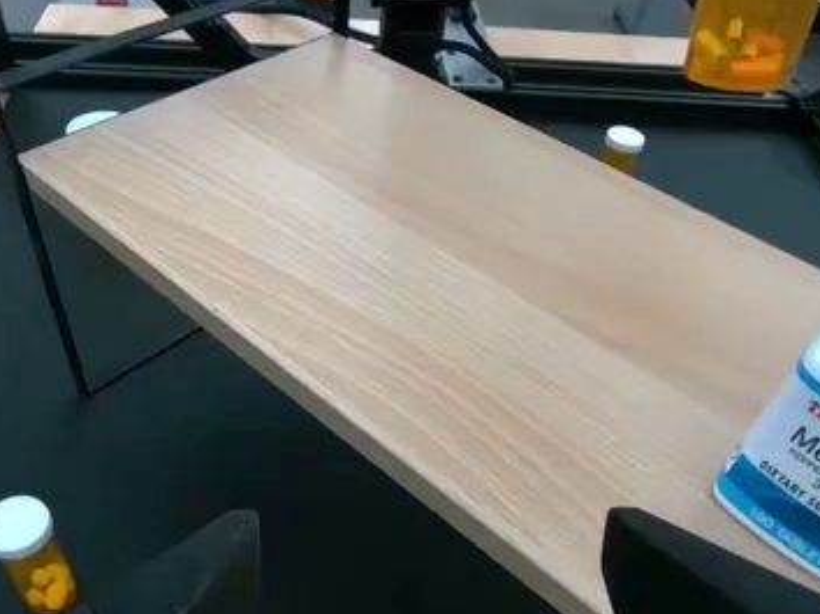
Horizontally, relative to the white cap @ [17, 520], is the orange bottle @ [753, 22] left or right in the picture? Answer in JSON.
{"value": "right"}
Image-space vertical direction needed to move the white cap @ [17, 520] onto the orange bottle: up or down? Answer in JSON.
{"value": "up"}
